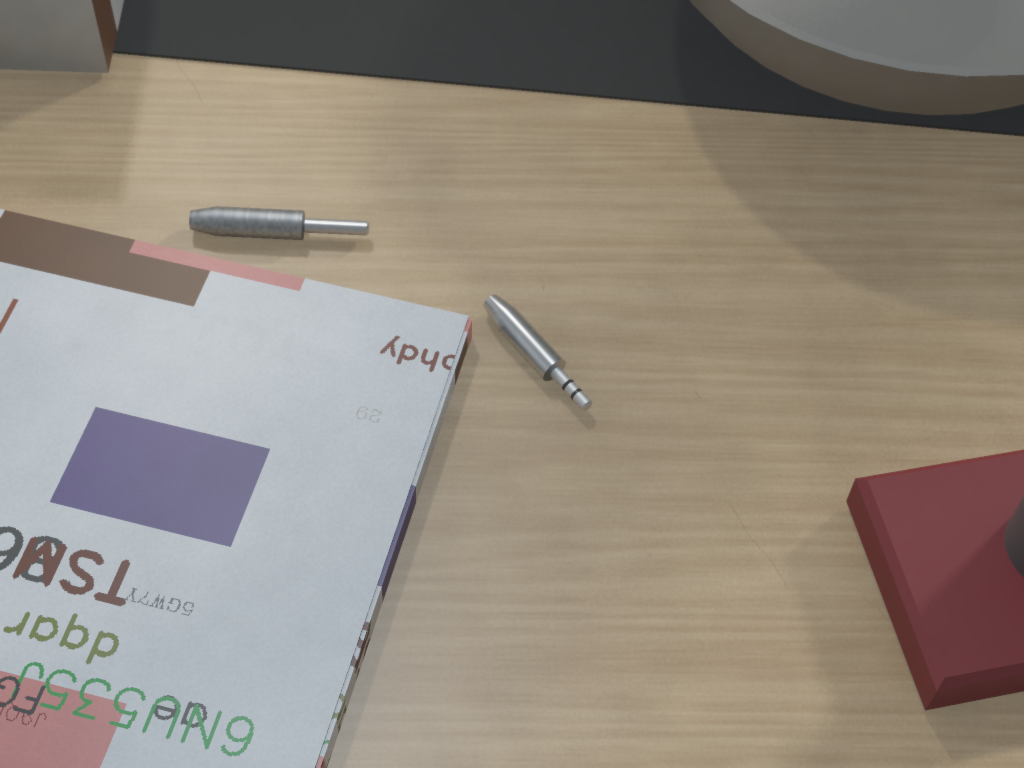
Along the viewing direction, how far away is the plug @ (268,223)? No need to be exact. 44 centimetres
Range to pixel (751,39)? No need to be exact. 44 centimetres
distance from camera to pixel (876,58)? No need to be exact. 42 centimetres
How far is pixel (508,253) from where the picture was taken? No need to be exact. 45 centimetres
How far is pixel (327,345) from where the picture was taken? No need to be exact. 42 centimetres
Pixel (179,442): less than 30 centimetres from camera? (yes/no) no
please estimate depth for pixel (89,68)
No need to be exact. 48 centimetres
